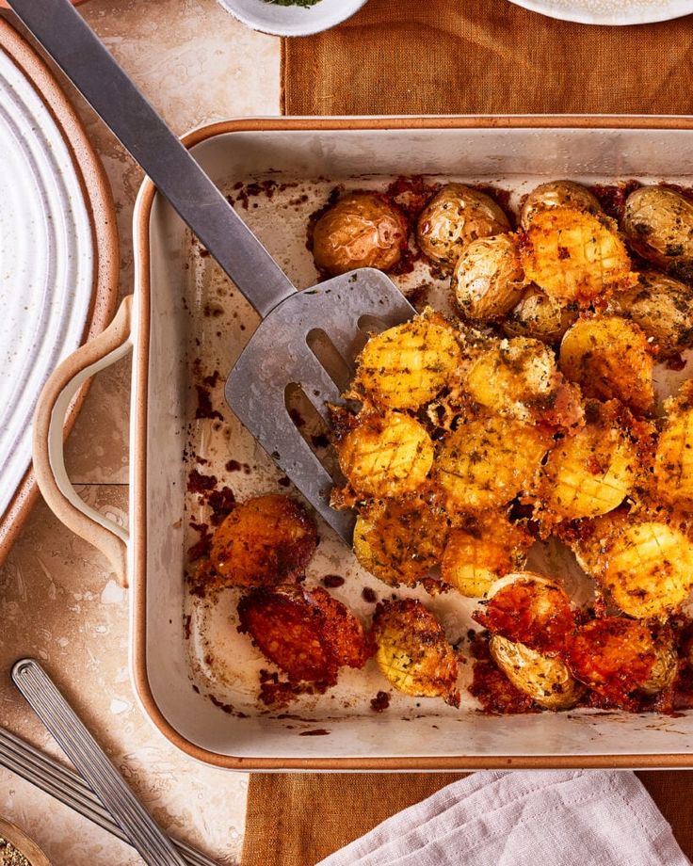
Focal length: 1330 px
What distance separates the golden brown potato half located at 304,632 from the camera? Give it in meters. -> Roughly 0.511 meters.
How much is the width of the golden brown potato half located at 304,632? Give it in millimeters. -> The golden brown potato half located at 304,632: about 35 millimeters.
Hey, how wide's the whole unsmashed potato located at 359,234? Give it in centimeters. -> It's about 3.7 centimeters across.
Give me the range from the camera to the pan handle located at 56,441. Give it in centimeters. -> 49.6 centimeters, roughly.
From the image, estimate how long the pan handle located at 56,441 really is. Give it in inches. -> About 4.1 inches, I think.
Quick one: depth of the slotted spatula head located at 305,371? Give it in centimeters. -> Close to 49.9 centimeters.
